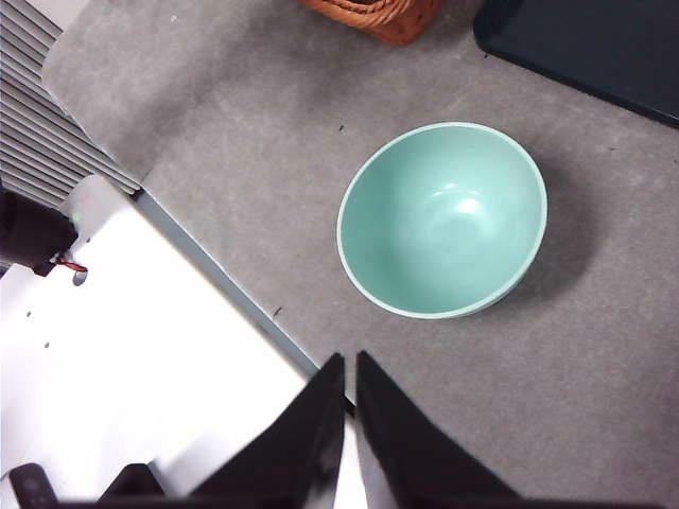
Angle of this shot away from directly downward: 32°
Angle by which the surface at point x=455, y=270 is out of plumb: 82°
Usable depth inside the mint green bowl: 0.050 m
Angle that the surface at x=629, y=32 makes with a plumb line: 89°
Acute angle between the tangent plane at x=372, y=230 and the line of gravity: 25°
